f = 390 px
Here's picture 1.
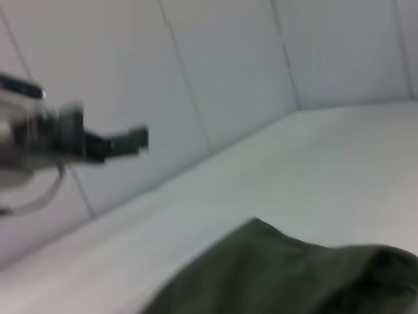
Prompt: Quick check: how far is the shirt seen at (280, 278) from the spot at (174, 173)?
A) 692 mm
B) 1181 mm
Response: A)

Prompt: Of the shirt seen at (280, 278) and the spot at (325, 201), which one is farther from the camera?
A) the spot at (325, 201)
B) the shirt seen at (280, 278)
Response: A)

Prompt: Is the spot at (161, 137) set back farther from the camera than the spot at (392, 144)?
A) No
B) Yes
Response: B)

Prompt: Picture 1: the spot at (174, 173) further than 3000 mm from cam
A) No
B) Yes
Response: A)

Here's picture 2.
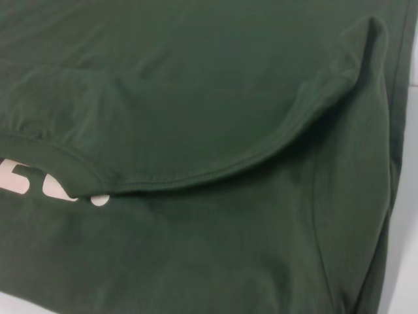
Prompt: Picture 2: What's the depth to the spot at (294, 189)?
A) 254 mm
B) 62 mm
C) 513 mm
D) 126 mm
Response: A)

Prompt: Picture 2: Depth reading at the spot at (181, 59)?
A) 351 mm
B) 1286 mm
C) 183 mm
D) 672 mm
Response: A)

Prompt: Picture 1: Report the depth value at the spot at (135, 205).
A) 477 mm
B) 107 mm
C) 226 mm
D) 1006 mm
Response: D)

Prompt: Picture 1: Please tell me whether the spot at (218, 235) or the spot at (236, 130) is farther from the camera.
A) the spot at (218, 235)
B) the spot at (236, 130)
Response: B)

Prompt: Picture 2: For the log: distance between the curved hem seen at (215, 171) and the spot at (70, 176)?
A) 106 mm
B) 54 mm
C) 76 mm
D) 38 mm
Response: A)

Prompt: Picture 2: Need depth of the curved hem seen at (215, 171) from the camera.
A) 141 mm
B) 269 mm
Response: B)

